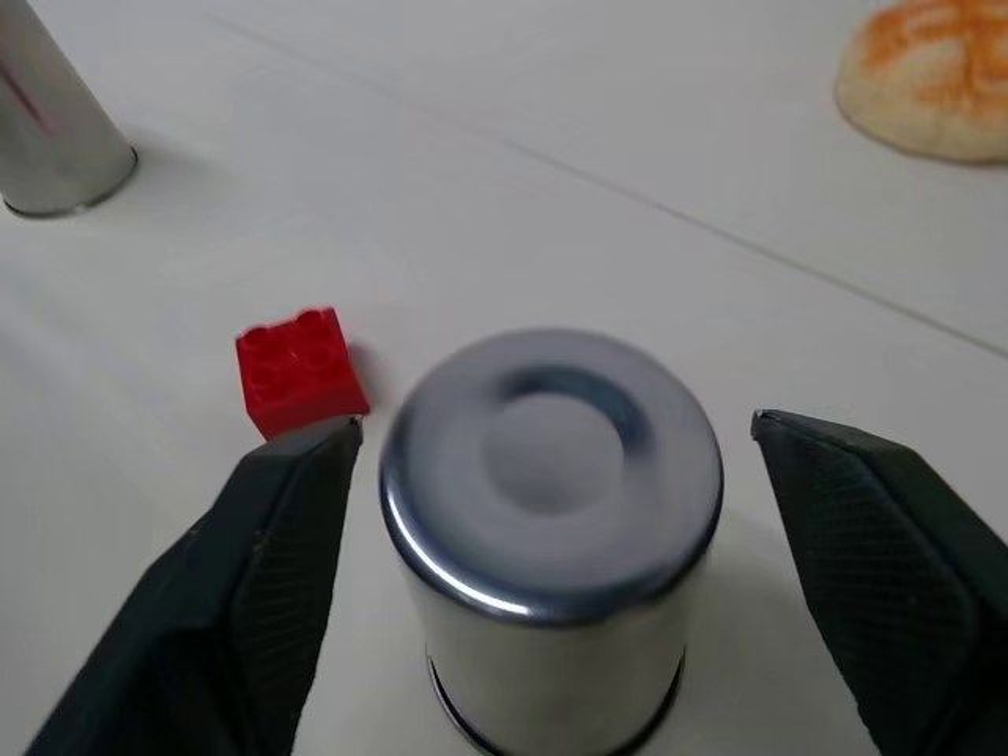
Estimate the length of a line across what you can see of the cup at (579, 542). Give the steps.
True size ≈ 4.3 cm
Endpoints: (392, 542), (711, 542)
Apparent size = 711 - 392 = 319 px
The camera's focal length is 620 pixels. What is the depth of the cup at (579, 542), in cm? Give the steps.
Distance = focal length * true size / apparent size = 620 * 4.3 / 319 = 8.4 cm
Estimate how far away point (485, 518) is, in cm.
8.2
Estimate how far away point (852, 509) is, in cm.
7.5
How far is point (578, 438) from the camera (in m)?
0.09
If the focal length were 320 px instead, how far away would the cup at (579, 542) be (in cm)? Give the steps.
Distance = focal length * true size / apparent size = 320 * 4.3 / 319 = 4.3 cm
